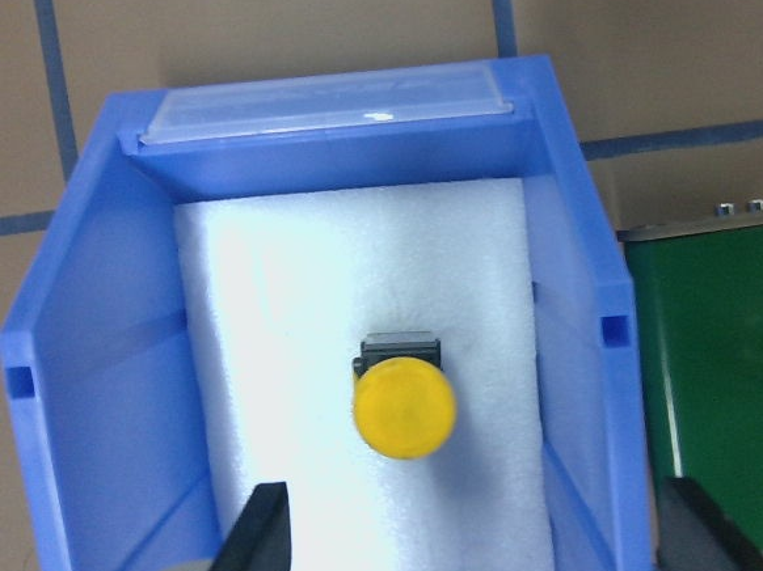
* **end effector tip to the yellow button distance:** 6.5 cm.
* **the white foam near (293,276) left/right of gripper:** Left.
* **the white foam offset above or below gripper aim (wrist camera):** Up: 4.3 cm.
* **the white foam along-axis offset from the gripper tips:** 14.2 cm.
